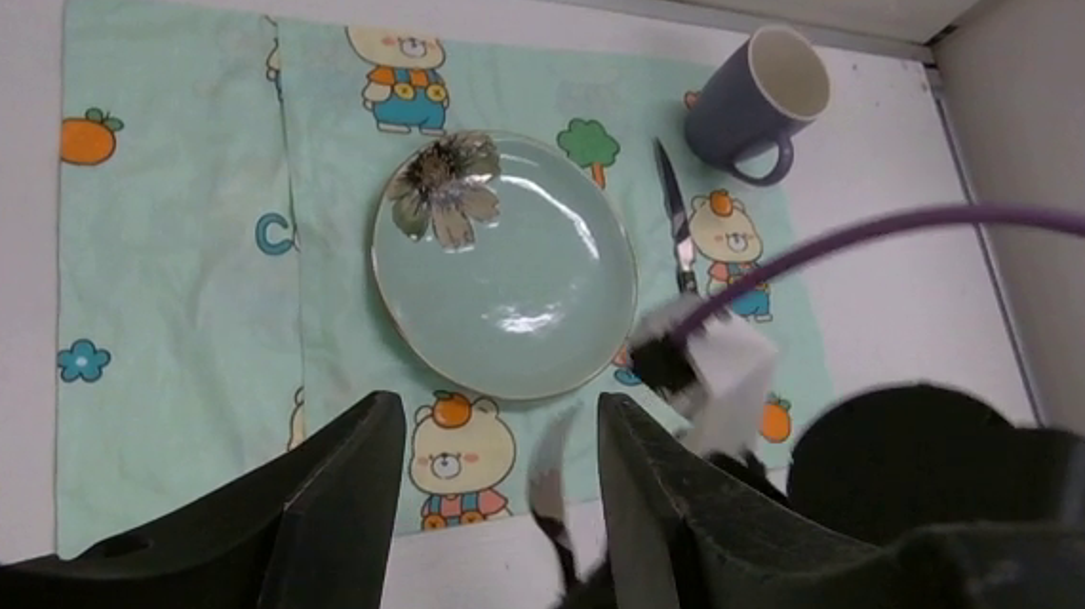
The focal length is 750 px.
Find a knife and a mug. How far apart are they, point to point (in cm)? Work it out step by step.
Knife: pixel (674, 200), depth ≈ 61.4 cm
Mug: pixel (771, 86), depth ≈ 60.3 cm
Offset across the image ≈ 12.0 cm
Depth offset = 61.4 - 60.3 = 1.1 cm
Total distance = √(offset across the image² + depth offset²) = √(12.0² + 1.1²) = 12.1 cm
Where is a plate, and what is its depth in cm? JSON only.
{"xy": [516, 314], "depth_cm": 52.5}
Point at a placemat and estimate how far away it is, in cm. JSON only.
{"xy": [235, 143], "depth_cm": 48.0}
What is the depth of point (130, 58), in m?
0.47
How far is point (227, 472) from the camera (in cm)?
42.5
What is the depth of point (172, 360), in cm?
43.0
